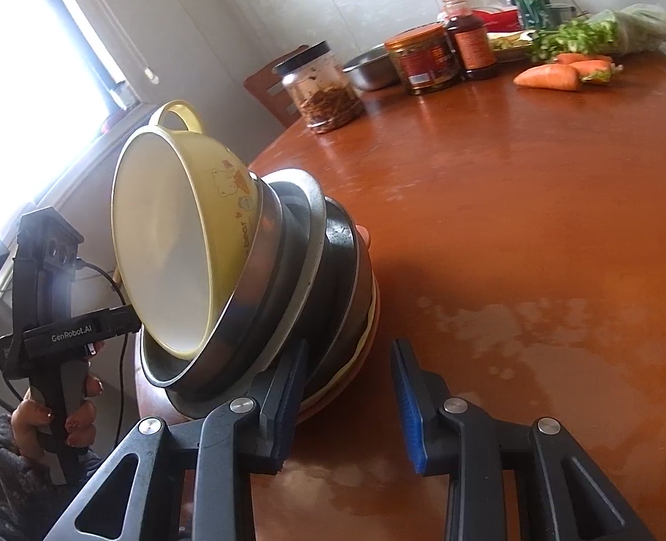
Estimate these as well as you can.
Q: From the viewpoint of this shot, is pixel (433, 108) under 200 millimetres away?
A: no
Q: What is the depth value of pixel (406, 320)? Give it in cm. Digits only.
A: 17.8
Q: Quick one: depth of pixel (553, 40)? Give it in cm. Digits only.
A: 26.9
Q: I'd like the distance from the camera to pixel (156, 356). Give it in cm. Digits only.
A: 16.3
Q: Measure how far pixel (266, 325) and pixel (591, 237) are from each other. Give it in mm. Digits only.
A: 189
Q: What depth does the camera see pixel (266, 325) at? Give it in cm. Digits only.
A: 11.5
